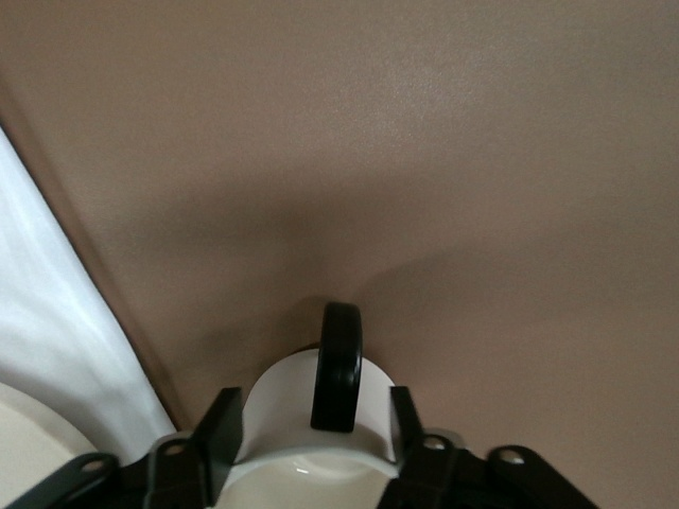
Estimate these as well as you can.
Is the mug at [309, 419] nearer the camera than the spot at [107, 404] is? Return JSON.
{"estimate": true}
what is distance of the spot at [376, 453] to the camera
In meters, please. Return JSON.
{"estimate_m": 0.134}
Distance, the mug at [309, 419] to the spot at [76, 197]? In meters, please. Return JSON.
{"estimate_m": 0.155}
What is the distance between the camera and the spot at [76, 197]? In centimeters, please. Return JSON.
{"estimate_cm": 19.8}
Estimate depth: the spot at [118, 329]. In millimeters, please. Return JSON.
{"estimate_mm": 213}
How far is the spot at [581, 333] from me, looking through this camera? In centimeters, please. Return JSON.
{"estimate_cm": 21.4}
